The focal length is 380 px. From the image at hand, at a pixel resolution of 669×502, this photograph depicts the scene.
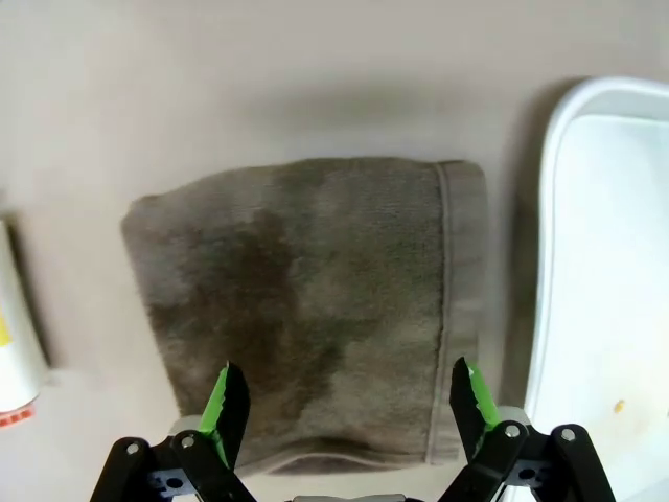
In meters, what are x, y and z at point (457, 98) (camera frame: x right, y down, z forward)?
(0.055, -0.071, 0.154)

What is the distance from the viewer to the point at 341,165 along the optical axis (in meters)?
0.153

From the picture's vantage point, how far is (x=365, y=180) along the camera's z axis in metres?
0.151

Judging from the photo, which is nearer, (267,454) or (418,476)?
(267,454)

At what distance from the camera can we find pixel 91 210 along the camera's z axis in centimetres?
17.5

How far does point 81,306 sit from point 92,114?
11.0 cm

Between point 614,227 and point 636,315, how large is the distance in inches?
2.39

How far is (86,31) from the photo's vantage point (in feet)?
0.489

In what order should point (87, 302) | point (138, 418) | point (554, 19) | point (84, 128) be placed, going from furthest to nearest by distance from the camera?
point (138, 418) → point (87, 302) → point (84, 128) → point (554, 19)

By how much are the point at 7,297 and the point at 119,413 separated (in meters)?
0.105

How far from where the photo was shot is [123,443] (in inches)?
3.80

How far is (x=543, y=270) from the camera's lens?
0.472 feet

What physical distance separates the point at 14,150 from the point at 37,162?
0.084 feet

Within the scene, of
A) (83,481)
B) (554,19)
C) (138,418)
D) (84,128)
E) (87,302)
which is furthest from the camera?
(83,481)

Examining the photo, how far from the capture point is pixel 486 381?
190 mm

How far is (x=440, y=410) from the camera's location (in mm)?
178

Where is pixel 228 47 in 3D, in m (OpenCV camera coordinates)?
(-0.049, -0.096, 0.152)

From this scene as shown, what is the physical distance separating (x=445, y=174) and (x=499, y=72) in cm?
5.9

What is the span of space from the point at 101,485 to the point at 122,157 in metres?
0.150

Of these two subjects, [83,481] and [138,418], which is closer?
[138,418]

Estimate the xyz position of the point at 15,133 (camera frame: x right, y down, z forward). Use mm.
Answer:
(-194, -76, 164)

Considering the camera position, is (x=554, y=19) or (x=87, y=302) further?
(x=87, y=302)

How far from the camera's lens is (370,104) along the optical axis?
157 mm
